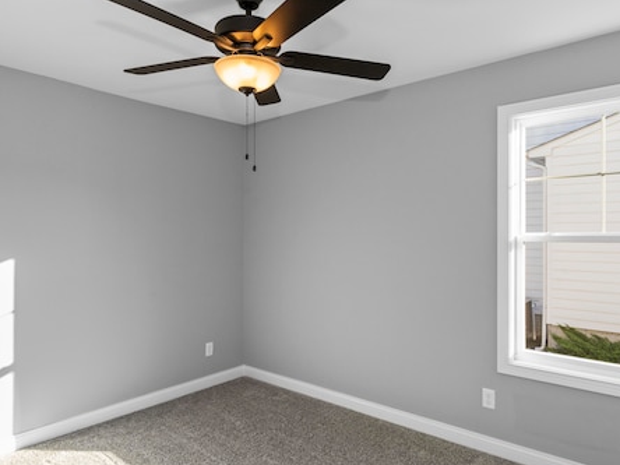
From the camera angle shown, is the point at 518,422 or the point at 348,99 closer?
the point at 518,422

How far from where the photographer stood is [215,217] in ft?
14.1

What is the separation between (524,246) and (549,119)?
2.64 feet

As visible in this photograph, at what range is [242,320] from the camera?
4.55m

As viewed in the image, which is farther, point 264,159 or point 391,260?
point 264,159

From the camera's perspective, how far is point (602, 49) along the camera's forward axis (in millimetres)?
2617

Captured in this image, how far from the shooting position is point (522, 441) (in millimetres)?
2868

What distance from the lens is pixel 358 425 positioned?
340 cm

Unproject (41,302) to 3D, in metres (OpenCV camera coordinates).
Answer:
(-1.85, 0.48, 3.13)

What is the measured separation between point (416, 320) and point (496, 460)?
100 centimetres

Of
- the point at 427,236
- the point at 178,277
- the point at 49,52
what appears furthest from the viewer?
the point at 178,277

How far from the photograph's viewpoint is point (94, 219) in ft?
11.2

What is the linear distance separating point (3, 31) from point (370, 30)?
6.54 feet

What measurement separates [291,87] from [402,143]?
36.5 inches

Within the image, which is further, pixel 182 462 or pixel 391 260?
pixel 391 260

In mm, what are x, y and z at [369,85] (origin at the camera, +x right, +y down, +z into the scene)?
(435, -1076, 3410)

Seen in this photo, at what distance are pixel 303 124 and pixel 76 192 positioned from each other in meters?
1.92

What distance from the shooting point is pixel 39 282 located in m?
3.12

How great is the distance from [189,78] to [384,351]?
246cm

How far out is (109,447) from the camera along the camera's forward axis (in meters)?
3.02

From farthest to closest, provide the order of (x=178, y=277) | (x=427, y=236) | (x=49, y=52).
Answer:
(x=178, y=277)
(x=427, y=236)
(x=49, y=52)

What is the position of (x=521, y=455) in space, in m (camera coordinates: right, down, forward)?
(1.30, 1.38, 2.84)

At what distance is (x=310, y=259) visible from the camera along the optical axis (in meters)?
4.04
